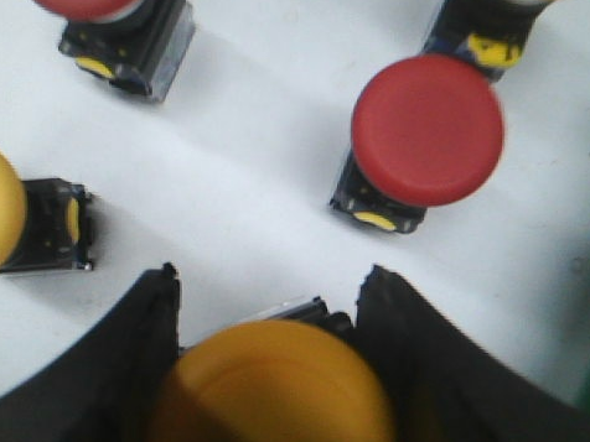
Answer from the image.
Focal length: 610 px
If I'm looking through this camera, how far away is the spot at pixel [429, 134]? 15.2 cm
Pick the nearer of the spot at pixel [19, 404] and the spot at pixel [586, 219]. the spot at pixel [19, 404]
How far is the spot at pixel [569, 218] from where the picture was taken? 22.7 cm
If you measured from the camera, would the spot at pixel [316, 363] or the spot at pixel [544, 435] be closer? the spot at pixel [544, 435]
Please report the distance between the lens and the spot at pixel [414, 172]. 15.2 cm
